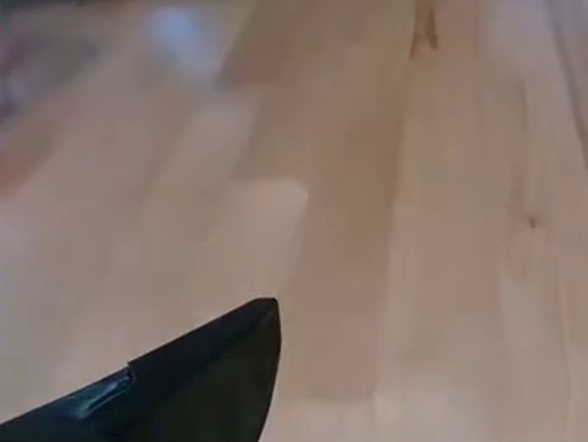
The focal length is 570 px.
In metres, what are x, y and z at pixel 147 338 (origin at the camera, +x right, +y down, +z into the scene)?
(-0.061, 0.050, 0.255)

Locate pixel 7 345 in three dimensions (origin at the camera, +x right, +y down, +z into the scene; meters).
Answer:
(-0.125, 0.055, 0.276)

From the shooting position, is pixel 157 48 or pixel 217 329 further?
pixel 157 48

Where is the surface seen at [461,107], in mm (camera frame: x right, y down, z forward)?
(96, -65, 314)

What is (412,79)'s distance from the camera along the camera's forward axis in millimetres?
346

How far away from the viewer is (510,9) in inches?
14.96

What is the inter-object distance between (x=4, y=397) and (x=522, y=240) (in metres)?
0.227

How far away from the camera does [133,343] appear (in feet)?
0.838

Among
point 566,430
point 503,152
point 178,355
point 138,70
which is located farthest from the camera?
point 138,70

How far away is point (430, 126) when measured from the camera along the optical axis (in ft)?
1.010

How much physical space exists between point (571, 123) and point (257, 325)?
0.247 meters

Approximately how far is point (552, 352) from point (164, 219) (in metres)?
0.205

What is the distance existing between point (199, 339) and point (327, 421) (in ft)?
0.422

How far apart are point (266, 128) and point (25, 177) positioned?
5.98 inches

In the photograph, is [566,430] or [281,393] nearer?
[566,430]

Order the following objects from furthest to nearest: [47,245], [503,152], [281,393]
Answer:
[47,245]
[503,152]
[281,393]

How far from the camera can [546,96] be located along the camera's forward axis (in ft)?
0.983

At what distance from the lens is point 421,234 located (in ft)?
0.828

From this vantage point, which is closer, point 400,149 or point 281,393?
point 281,393

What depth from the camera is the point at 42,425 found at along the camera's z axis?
66mm

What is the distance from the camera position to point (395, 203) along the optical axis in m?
0.271

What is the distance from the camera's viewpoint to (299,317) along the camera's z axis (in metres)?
0.240

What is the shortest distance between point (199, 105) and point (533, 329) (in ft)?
0.874
